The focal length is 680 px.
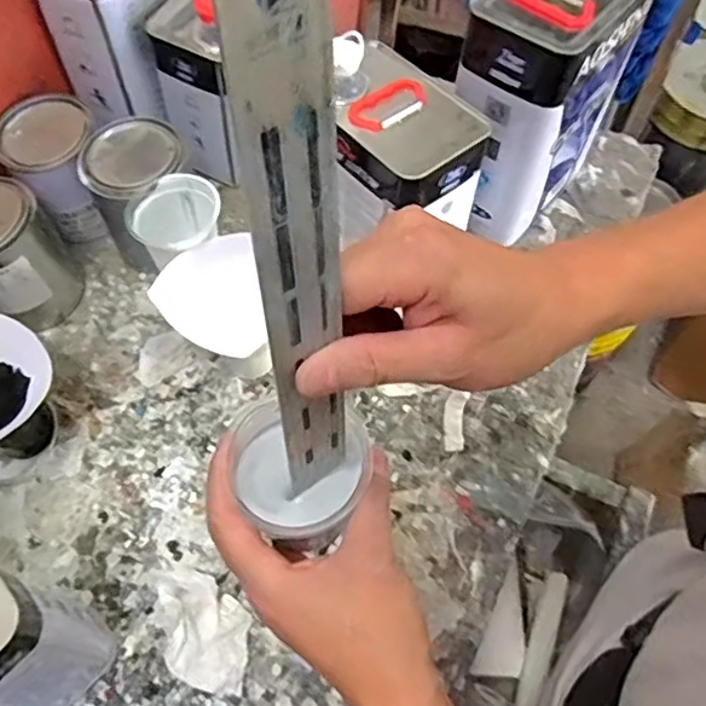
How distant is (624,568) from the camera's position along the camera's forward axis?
0.600m

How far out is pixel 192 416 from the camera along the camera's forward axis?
0.658m

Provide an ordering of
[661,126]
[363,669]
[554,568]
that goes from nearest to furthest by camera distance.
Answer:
[363,669]
[554,568]
[661,126]

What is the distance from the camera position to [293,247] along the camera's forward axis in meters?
0.216

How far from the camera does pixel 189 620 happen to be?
559mm

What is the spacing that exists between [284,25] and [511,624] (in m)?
0.718

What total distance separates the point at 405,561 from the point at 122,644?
9.63 inches

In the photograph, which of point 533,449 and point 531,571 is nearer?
point 533,449

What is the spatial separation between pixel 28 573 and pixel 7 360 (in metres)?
0.188

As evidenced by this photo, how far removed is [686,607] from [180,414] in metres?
0.440

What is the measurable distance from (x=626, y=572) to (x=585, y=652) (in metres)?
0.087

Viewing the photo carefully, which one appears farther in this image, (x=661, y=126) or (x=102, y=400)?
(x=661, y=126)

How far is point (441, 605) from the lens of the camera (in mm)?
584

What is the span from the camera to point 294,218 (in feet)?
0.681

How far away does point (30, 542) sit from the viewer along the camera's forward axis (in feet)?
1.978

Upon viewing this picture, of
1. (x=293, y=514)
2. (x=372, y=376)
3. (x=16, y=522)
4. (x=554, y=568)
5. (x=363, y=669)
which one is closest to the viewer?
(x=372, y=376)

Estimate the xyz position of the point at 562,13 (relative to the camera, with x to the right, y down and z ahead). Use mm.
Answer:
(172, -281, 559)

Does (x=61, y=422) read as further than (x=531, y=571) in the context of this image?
No

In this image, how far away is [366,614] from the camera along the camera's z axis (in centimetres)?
31.4

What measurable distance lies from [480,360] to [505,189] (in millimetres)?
471

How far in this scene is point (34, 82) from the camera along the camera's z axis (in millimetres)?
692

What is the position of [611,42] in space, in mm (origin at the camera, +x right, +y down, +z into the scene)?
(219, -265, 583)

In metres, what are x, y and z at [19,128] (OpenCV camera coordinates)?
(-0.347, -0.233, 0.665)
